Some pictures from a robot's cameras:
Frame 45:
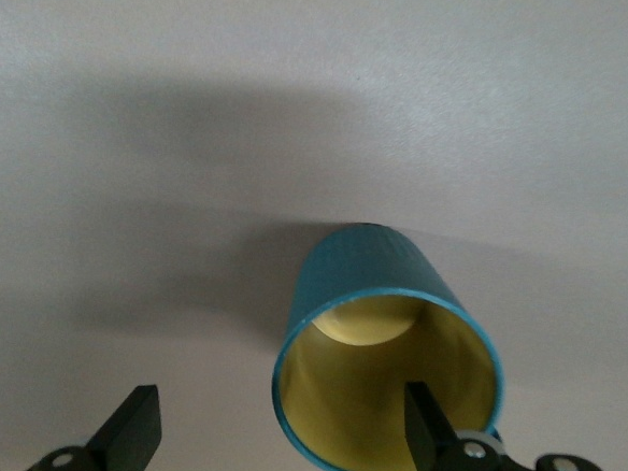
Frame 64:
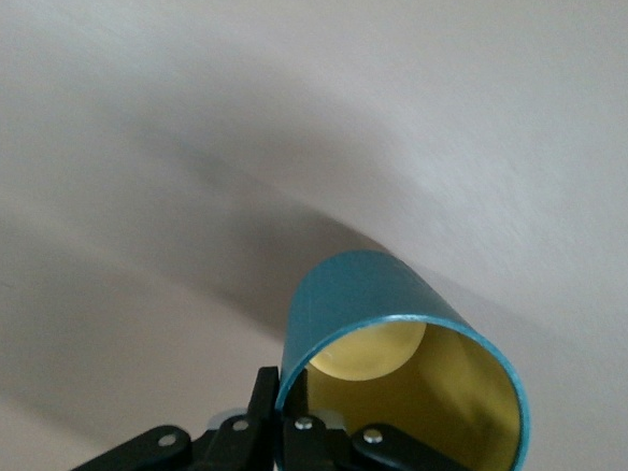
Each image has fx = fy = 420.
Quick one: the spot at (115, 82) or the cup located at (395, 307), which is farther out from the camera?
The spot at (115, 82) is further.
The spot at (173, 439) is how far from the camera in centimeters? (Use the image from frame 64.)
The camera is 10.8 cm from the spot at (173, 439).
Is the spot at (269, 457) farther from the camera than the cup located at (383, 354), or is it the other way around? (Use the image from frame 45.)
The spot at (269, 457) is further.
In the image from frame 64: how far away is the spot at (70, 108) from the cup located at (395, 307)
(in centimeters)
About 21.2 cm apart.
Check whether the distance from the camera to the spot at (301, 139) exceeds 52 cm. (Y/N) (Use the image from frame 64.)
N
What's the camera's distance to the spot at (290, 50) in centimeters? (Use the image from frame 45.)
Estimated at 19.5 cm.
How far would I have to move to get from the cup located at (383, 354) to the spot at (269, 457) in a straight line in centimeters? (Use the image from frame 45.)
Just about 10.8 cm.
